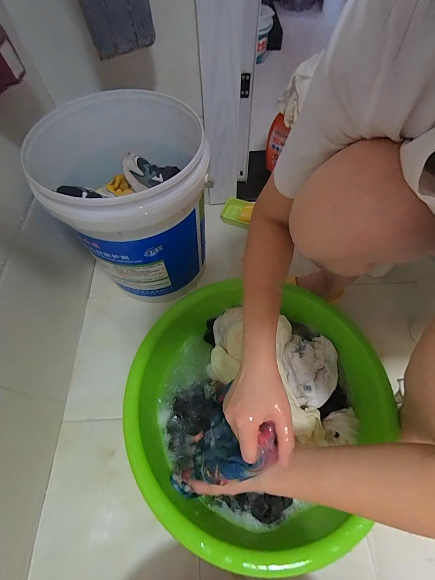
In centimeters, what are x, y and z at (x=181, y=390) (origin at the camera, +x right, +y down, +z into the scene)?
(-7.4, 20.6, 54.8)

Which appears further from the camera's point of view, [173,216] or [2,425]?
[2,425]

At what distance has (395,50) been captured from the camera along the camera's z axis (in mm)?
173

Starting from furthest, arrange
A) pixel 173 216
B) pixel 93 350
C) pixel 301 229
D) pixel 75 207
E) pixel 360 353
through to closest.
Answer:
pixel 93 350
pixel 360 353
pixel 173 216
pixel 75 207
pixel 301 229

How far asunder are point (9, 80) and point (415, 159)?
20.51 inches

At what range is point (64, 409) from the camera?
589 mm

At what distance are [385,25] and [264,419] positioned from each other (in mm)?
363

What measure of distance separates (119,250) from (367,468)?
477mm

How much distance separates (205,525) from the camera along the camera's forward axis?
420mm

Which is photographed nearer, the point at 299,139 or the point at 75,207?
the point at 299,139

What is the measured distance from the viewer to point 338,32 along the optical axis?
0.673 ft

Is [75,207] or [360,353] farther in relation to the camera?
[360,353]

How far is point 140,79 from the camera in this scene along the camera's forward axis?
581mm

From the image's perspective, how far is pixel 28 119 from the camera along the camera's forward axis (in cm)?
45.9

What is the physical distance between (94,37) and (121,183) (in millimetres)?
216

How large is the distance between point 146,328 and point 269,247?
408 millimetres

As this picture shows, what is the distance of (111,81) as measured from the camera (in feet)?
1.778

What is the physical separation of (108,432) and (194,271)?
1.317 ft

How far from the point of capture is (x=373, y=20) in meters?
0.178

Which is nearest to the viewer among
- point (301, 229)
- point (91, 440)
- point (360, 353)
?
point (301, 229)

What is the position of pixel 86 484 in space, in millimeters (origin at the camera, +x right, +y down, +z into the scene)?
(-253, 374, 516)

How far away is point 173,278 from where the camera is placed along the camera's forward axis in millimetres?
623

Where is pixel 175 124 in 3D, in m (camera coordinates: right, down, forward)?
(-0.083, -0.330, 0.534)
